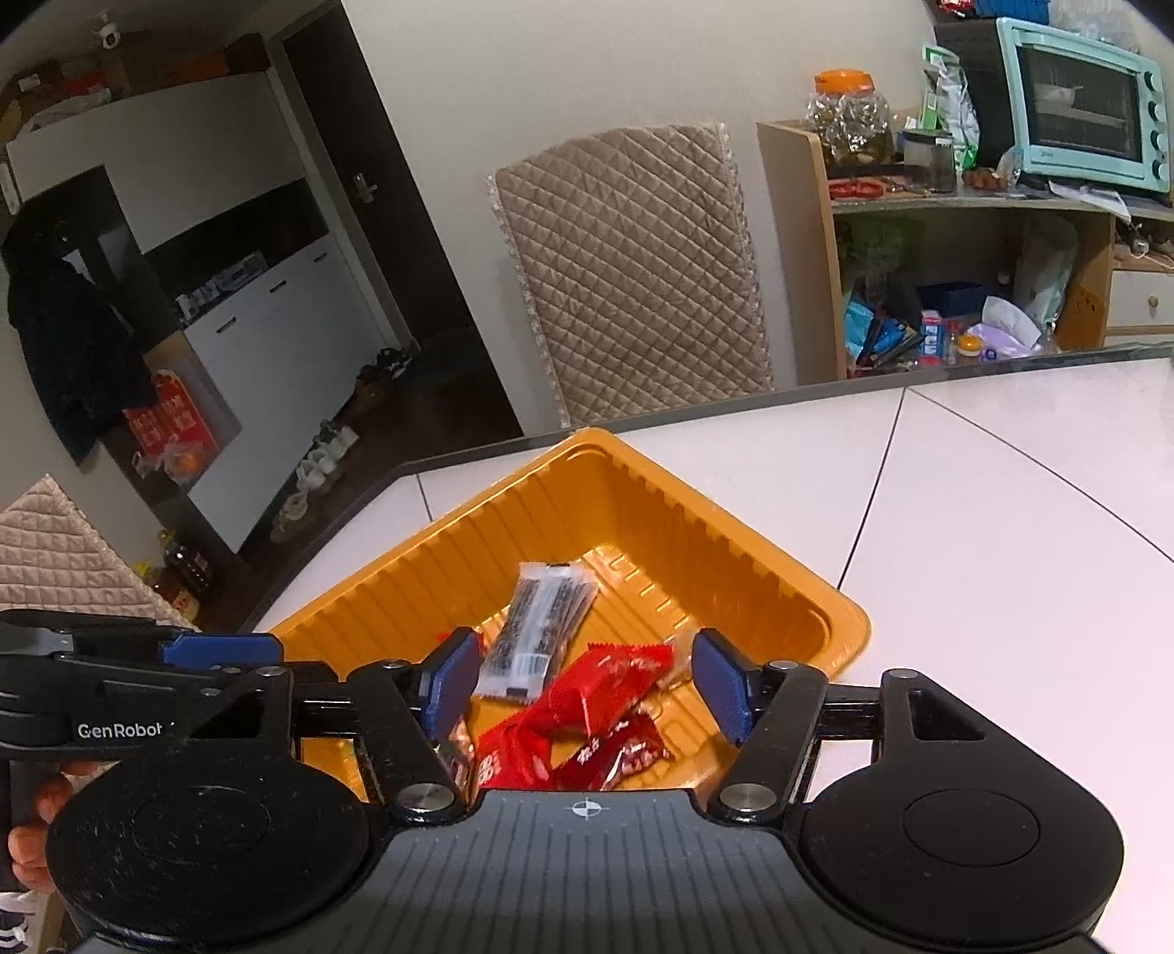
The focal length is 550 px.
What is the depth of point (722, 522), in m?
0.245
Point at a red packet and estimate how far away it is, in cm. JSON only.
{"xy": [588, 697], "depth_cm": 22.3}
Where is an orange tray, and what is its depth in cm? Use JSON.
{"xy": [674, 564], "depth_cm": 28.7}
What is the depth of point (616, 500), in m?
0.322
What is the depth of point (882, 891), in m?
0.038
